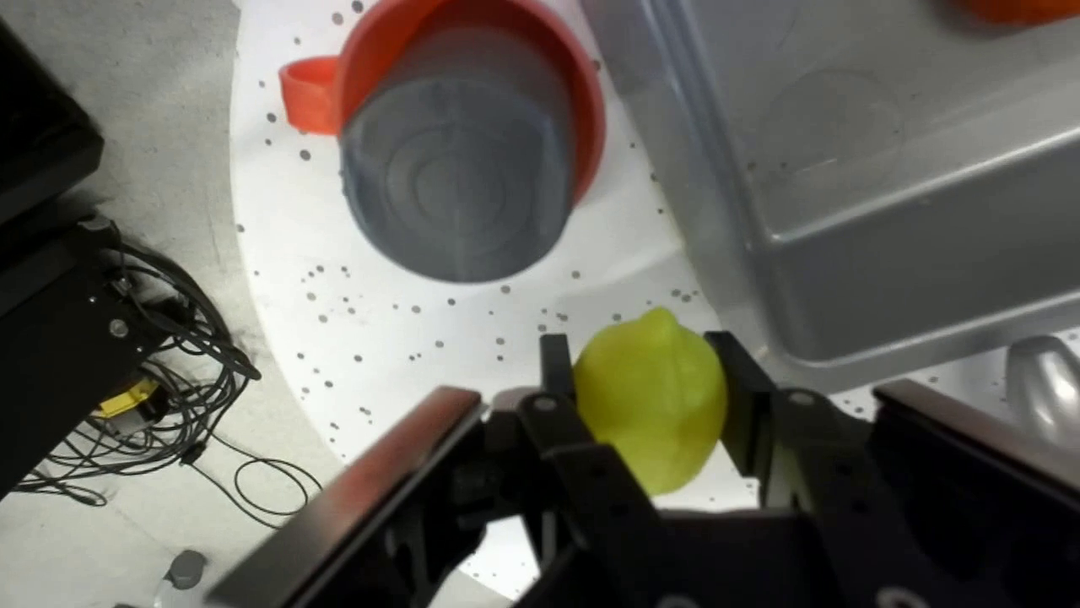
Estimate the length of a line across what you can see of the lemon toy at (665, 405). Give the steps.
Actual size: about 3.9 cm
Edge pixels: (598, 332), (711, 455)
Size in the image = sqrt((711 - 598)^2 + (455 - 332)^2) = 167 px
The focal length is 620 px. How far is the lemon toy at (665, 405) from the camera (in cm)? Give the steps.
Depth = focal length * actual size / size in the image = 620 * 3.9 / 167 = 14.5 cm
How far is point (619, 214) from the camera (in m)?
0.182
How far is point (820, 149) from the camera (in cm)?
23.4
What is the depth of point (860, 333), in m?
0.203
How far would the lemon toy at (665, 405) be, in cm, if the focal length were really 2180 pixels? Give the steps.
Depth = focal length * actual size / size in the image = 2180 * 3.9 / 167 = 50.9 cm
